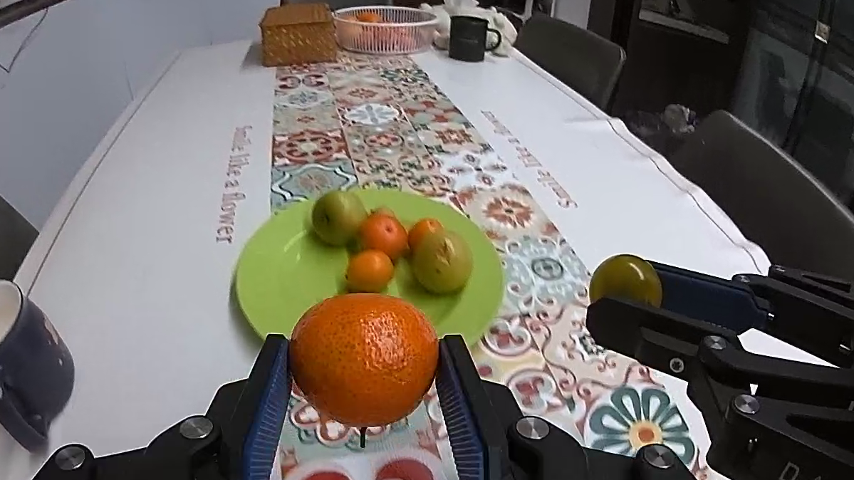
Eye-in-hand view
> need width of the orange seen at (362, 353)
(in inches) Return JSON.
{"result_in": 1.5}
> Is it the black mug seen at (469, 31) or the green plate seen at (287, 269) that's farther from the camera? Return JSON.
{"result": "black mug"}
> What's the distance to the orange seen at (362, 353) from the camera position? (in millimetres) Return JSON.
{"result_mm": 103}
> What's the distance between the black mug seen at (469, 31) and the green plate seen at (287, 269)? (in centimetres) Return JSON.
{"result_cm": 73.6}
